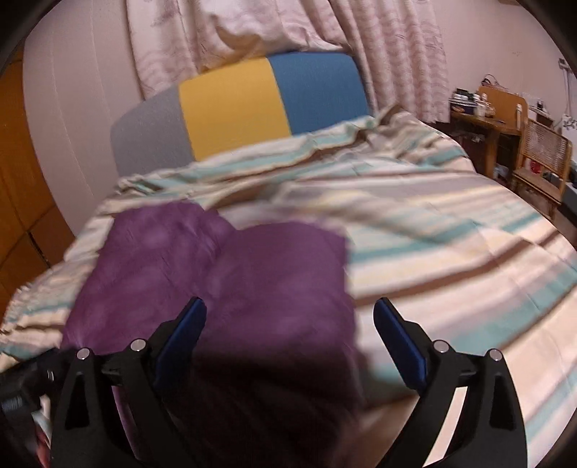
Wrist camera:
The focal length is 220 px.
the spot at pixel (348, 389) distance to camera (cm): 9.6
the spot at pixel (164, 346) distance from viewpoint (cm): 6.8
the spot at pixel (171, 156) behind the spot at pixel (275, 381) (depth) (cm): 61.2
the spot at pixel (229, 199) depth from viewpoint (cm): 33.8
viewer distance to the spot at pixel (128, 108) (cm): 76.2
true distance the spot at pixel (348, 389) to the spot at pixel (164, 346) (cm): 9.3
